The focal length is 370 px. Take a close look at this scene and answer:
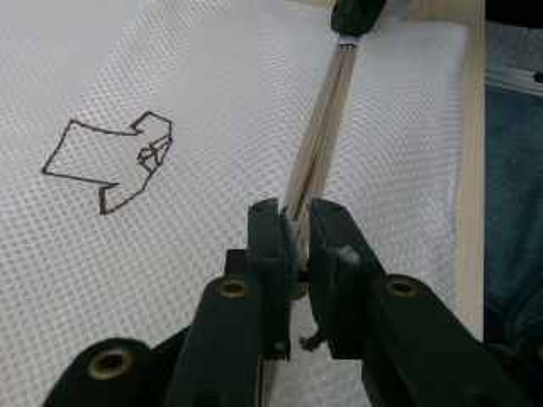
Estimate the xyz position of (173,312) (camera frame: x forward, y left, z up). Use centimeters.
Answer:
(14.5, 3.9, -4.4)

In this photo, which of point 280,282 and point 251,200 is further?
point 251,200

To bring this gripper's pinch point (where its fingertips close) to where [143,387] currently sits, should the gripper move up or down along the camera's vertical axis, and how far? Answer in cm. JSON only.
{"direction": "down", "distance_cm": 2.1}

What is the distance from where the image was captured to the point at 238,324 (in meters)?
0.062

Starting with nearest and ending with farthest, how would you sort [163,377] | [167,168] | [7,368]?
1. [163,377]
2. [7,368]
3. [167,168]

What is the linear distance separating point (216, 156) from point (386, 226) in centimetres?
8.8

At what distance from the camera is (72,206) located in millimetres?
167

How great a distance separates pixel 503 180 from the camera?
10.41 inches

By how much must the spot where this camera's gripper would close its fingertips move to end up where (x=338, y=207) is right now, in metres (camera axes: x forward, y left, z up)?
(-0.007, -0.011, 0.005)

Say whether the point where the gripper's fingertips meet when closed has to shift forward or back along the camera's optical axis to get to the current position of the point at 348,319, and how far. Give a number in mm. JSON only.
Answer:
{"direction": "back", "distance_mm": 34}

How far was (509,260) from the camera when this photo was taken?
0.258m

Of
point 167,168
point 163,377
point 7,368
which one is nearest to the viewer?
point 163,377

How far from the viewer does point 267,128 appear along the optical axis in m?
0.194

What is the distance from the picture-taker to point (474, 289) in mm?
162

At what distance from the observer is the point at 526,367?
5.5cm

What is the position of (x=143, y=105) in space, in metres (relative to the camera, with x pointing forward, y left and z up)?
(0.199, 0.070, 0.054)

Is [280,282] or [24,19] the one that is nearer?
[280,282]

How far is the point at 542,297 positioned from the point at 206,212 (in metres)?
0.230

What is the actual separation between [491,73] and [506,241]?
1.094 meters

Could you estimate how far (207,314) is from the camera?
0.211 feet

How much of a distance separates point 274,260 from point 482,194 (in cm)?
15.3

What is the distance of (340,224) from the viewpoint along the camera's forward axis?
0.092 metres

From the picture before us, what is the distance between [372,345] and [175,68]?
19.5 cm

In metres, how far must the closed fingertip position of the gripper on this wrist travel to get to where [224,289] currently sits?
0.045

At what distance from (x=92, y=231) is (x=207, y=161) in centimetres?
6.2

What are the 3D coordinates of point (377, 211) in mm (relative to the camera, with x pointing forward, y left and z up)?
(168, -48, -3)

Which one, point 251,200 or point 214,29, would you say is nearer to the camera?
point 251,200
